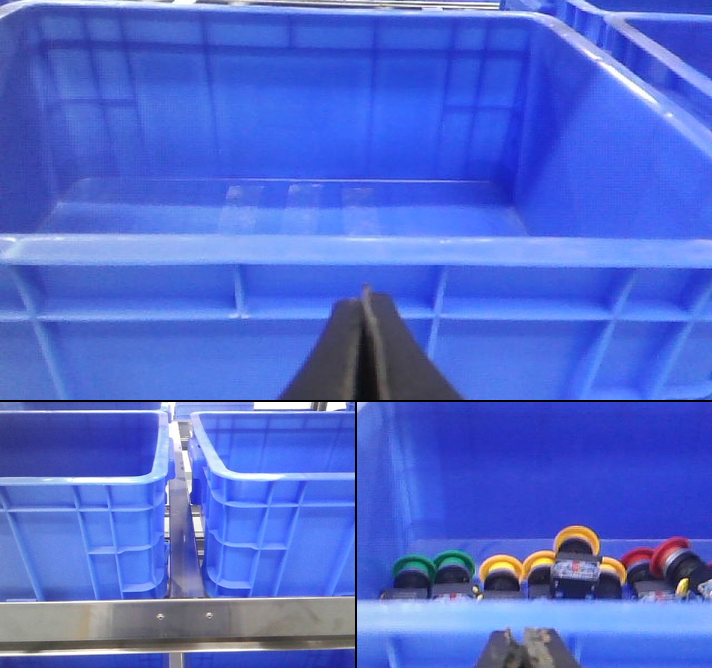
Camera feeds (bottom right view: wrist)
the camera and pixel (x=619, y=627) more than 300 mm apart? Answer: no
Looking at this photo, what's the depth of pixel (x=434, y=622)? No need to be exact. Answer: 165 mm
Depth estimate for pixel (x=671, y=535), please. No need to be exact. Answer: 512 mm
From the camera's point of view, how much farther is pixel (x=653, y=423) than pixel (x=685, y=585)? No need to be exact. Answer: 68 mm
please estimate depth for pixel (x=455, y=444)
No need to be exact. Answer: 449 mm
